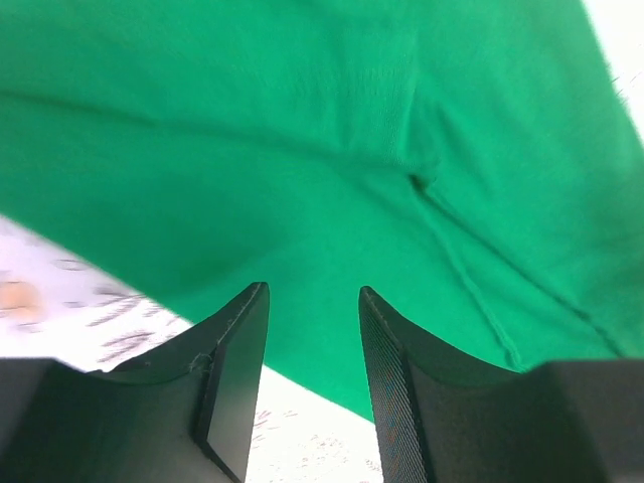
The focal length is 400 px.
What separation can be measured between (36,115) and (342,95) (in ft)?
0.36

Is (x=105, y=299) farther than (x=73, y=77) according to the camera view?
Yes

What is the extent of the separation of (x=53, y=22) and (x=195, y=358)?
0.376 feet

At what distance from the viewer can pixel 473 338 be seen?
10.20 inches

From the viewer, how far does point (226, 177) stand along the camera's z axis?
160 mm

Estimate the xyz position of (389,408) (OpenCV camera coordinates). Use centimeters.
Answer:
(1.6, 3.5, 8.4)

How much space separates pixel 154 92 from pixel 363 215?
0.344 feet

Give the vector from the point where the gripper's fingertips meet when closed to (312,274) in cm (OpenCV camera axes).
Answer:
(0.1, -0.4, 4.4)

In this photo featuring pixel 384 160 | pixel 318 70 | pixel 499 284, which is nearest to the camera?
pixel 318 70

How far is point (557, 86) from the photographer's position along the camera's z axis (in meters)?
0.20

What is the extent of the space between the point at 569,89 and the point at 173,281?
22.2cm

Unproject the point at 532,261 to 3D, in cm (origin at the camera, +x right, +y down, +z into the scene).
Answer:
(13.8, 1.0, 24.7)

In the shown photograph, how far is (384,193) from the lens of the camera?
191 millimetres

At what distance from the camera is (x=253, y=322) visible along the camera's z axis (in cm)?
11.3

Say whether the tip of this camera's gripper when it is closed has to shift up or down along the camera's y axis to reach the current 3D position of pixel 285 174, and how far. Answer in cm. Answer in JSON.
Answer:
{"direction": "up", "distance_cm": 4.8}

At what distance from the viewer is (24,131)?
128mm

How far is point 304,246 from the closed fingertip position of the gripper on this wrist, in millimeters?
41

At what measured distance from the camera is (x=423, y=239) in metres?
0.21

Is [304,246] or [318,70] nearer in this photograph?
[318,70]

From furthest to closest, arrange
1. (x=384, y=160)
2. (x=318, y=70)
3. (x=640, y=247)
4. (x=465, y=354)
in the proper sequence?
(x=640, y=247) > (x=384, y=160) > (x=318, y=70) > (x=465, y=354)

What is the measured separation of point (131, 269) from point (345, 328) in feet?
0.37

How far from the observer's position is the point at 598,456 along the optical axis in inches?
1.15

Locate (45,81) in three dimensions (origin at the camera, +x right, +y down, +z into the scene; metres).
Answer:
(-0.086, -0.053, 0.125)

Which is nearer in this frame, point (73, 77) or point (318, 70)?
point (73, 77)

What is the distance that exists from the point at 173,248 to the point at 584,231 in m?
0.25

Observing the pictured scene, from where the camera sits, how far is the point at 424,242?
0.697 ft

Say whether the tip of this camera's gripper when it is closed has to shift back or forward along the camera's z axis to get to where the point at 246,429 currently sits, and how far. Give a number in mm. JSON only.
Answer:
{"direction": "back", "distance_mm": 44}
